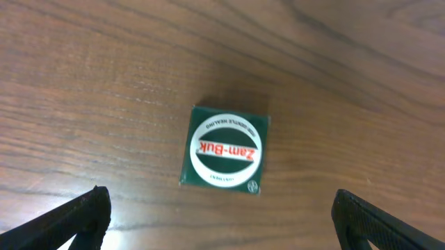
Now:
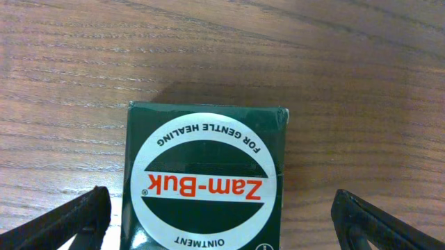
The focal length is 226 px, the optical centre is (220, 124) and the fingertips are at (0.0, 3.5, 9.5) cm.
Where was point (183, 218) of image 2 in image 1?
[215, 165]
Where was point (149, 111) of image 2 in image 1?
[203, 111]
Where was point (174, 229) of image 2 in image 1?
[210, 170]
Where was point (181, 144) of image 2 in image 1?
[217, 128]
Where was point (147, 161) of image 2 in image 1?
[199, 135]
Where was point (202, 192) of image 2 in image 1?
[225, 153]
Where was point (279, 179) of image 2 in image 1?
[263, 151]
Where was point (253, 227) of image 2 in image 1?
[248, 173]
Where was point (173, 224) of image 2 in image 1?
[209, 168]
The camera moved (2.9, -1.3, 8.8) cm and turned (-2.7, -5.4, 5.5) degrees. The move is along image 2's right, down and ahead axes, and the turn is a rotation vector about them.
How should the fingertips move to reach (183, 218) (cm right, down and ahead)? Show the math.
Match in image 1: (215, 165)
Lens distortion: small
With the camera's turn undone = (215, 165) rotated by (2.7, 5.4, -5.5) degrees = (240, 153)
Shift in y = 153 - 218 = -65 px
Pixels from centre = 153 - 124 = 29 px
Depth = (focal length × move down - pixels from centre × move ahead) / shift = (226 × (-1.3) - 29 × 8.8) / (-65) = (-293.8 - 255.2) / (-65) = -549 / (-65) = 8.4 cm
Right of the camera = (x - centre x) × depth / focal length = (183 - 220) × 8.4 / 226 = -1.4 cm
Down from the camera = (y - centre y) × depth / focal length = (218 - 124) × 8.4 / 226 = 3.5 cm
Offset = (right, down, depth) - fingertips = (-1.4, 3.5, 8.4) - (0.0, 3.5, 9.5) = (-1.4, 0.0, -1.1) cm
Between the fingers? yes
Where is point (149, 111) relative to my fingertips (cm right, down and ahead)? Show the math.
Match in image 1: (203, 111)
Lens distortion: small
With the camera's turn undone = (203, 111) rotated by (2.7, 5.4, -5.5) degrees = (223, 101)
Shift in x = 223 - 149 = 74 px
Pixels from centre = 223 - 220 = 3 px
Depth = (focal length × move right - pixels from centre × move ahead) / shift = (226 × 2.9 - 3 × 8.8) / 74 = (655.4 - 26.4) / 74 = 629 / 74 = 8.5 cm
Right of the camera = (x - centre x) × depth / focal length = (149 - 220) × 8.5 / 226 = -2.7 cm
Down from the camera = (y - centre y) × depth / focal length = (111 - 124) × 8.5 / 226 = -0.5 cm
Offset = (right, down, depth) - fingertips = (-2.7, -0.5, 8.5) - (0.0, 3.5, 9.5) = (-2.7, -4.0, -1.0) cm
Between the fingers? no
